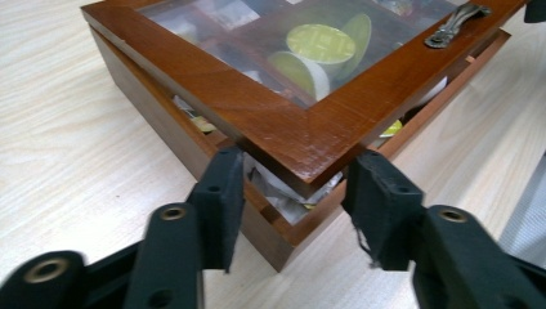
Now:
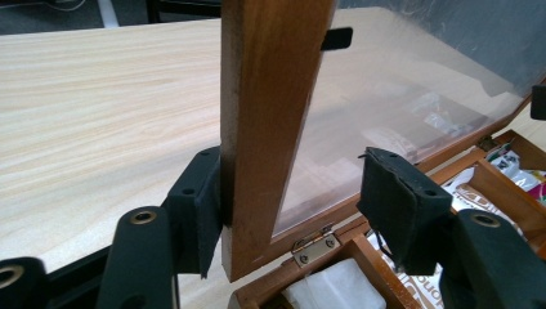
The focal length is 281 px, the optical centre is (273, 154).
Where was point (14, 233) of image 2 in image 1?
out of view
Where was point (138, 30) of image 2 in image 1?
out of view
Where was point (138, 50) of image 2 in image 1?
out of view
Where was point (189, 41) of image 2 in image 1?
out of view
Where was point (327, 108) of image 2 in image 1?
out of view
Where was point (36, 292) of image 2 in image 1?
on the gripper
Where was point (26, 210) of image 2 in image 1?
out of view
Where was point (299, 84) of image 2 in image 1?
on the gripper
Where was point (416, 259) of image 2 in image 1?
on the gripper
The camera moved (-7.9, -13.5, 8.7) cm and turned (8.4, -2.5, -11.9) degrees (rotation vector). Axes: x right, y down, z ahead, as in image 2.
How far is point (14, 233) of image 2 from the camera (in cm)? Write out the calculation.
Same point in image 1: out of view, so can't triangulate
Depth by eye ≈ 15.6 cm
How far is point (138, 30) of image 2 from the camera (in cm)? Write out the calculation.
Same point in image 1: out of view, so can't triangulate
Depth by eye ≈ 31.9 cm
